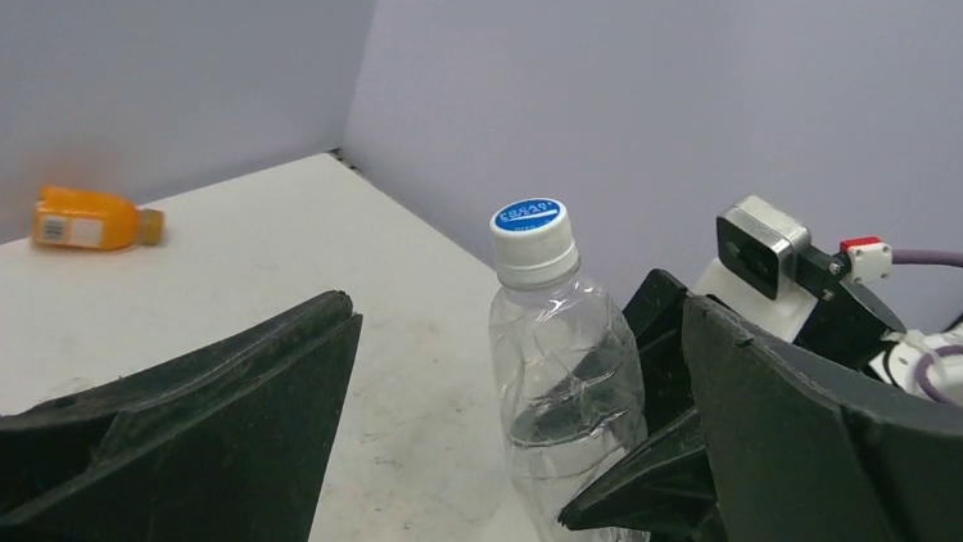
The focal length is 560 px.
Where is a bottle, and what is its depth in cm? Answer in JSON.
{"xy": [86, 220], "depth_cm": 59.1}
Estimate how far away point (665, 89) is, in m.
0.739
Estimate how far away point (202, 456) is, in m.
0.082
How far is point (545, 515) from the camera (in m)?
0.250
